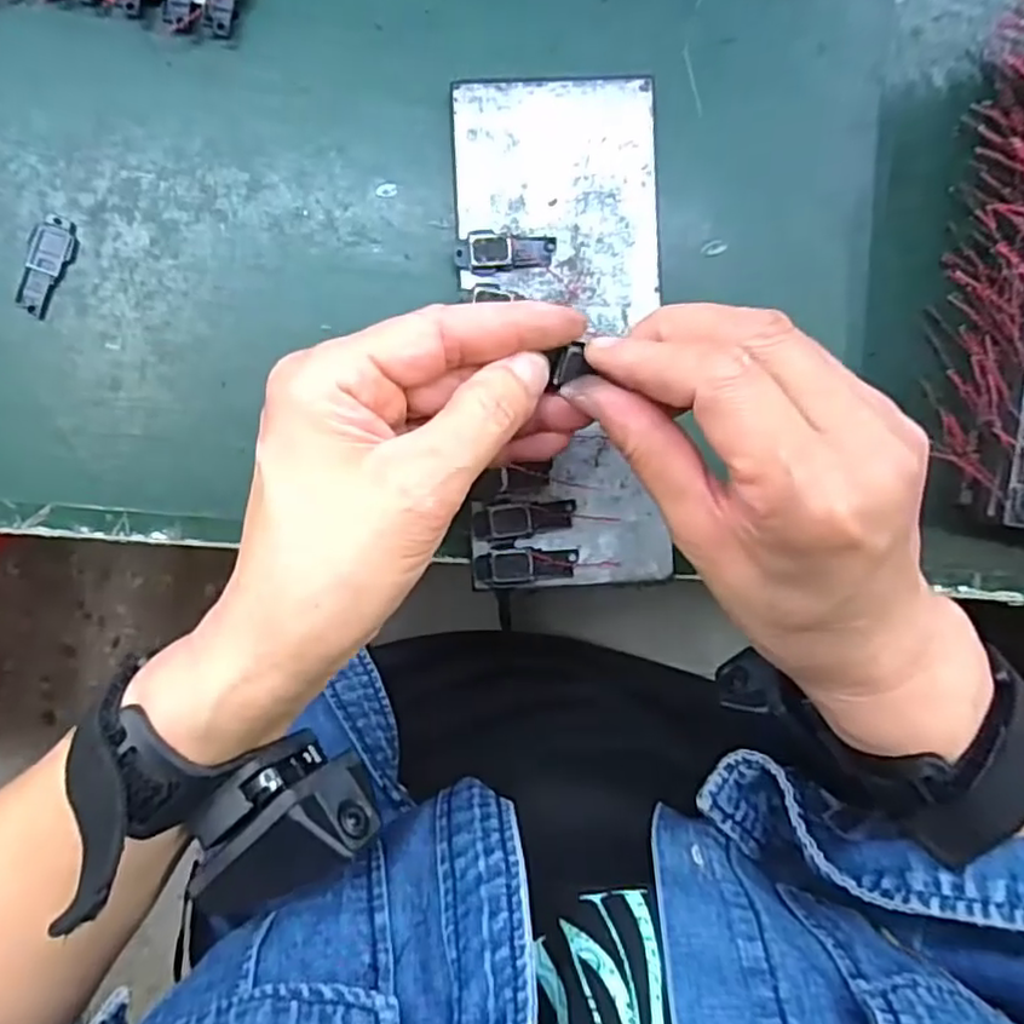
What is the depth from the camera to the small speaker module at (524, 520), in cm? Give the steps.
Edges: (472, 526), (573, 515)
Real size across the line of sight ≈ 4.1 cm
Size in pixels = √((573 − 472)² + (526 − 515)²) = 102 px
Focal length ≈ 760 px
Depth = focal length × real size ÷ size in pixels = 760 × 4.1 ÷ 102 = 30.5 cm
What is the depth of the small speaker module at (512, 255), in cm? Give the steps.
Edges: (455, 252), (556, 252)
Real size across the line of sight ≈ 4.0 cm
Size in pixels = 556 − 455 = 101 px
Depth = focal length × real size ÷ size in pixels = 760 × 4.0 ÷ 101 = 30.1 cm
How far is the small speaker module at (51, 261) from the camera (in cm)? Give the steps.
Edges: (67, 219), (22, 309)
Real size across the line of sight ≈ 4.0 cm
Size in pixels = √((67 − 22)² + (309 − 219)²) = 101 px
Depth = focal length × real size ÷ size in pixels = 760 × 4.0 ÷ 101 = 30.1 cm
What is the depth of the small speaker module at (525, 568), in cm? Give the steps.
Edges: (472, 570), (576, 565)
Real size across the line of sight ≈ 4.1 cm
Size in pixels = √((576 − 472)² + (570 − 565)²) = 104 px
Depth = focal length × real size ÷ size in pixels = 760 × 4.1 ÷ 104 = 30.0 cm
